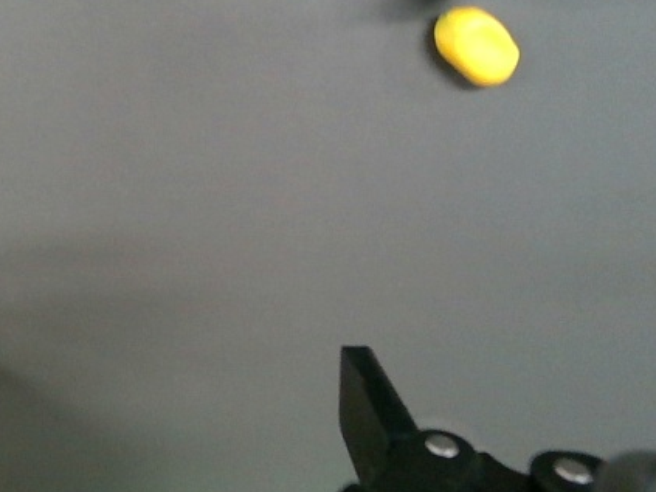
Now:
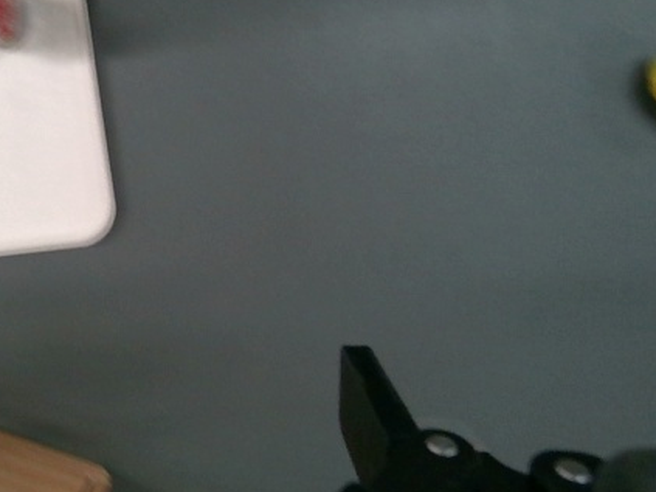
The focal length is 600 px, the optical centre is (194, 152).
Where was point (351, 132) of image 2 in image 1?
[179, 65]
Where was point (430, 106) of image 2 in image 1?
[249, 46]
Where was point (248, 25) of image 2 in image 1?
out of view
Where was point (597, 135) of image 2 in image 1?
[390, 80]
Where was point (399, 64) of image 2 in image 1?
[224, 7]
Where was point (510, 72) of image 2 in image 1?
[320, 20]
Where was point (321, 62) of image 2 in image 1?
[156, 1]
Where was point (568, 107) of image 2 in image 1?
[367, 54]
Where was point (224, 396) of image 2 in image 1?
[63, 290]
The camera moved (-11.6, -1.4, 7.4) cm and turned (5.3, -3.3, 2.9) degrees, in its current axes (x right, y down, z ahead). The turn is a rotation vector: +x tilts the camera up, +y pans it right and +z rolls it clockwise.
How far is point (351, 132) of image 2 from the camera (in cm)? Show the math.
In image 1: (179, 65)
Lens distortion: small
With the camera's turn undone = (179, 65) rotated by (-5.3, 3.3, -2.9) degrees = (211, 121)
Disparity in x = 211 - 351 = -140 px
Pixels from centre = 211 - 194 = 17 px
Depth = (focal length * move right - pixels from centre * move ahead) / disparity = (600 * (-11.6) - 17 * 7.4) / (-140) = (-6960 - 125.8) / (-140) = -7085.8 / (-140) = 50.6 cm
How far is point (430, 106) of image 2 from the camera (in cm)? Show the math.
In image 1: (249, 46)
Lens distortion: small
With the camera's turn undone = (249, 46) rotated by (-5.3, 3.3, -2.9) degrees = (279, 98)
Disparity in x = 279 - 430 = -151 px
Pixels from centre = 279 - 194 = 85 px
Depth = (focal length * move right - pixels from centre * move ahead) / disparity = (600 * (-11.6) - 85 * 7.4) / (-151) = (-6960 - 629) / (-151) = -7589 / (-151) = 50.3 cm
